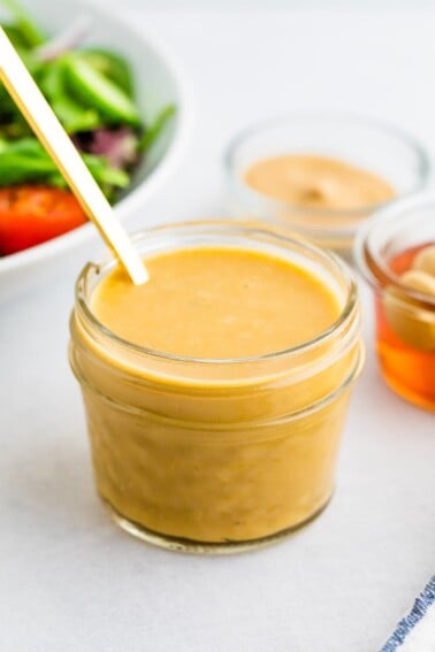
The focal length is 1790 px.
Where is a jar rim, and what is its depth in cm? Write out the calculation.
Location: (238, 231)
Endpoints: (75, 293), (356, 293)
Span in the image = 356 - 75 = 281 px
Actual span: about 6.8 cm
Distance from the camera = focal length * actual span / span in the image = 1790 * 6.8 / 281 = 43.3 cm
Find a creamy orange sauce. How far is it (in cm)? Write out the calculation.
Location: (212, 420)
Endpoints: (214, 250), (214, 542)
Span in the image = 542 - 250 = 292 px
Actual span: about 7.0 cm
Distance from the camera = focal length * actual span / span in the image = 1790 * 7.0 / 292 = 42.9 cm
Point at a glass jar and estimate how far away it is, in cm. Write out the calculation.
Location: (215, 413)
Endpoints: (155, 542), (298, 240)
Span in the image = sqrt((298 - 155)^2 + (542 - 240)^2) = 334 px
Actual span: about 8.0 cm
Distance from the camera = focal length * actual span / span in the image = 1790 * 8.0 / 334 = 42.9 cm
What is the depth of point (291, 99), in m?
0.676
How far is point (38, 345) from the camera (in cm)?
51.5
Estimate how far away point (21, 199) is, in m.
0.538
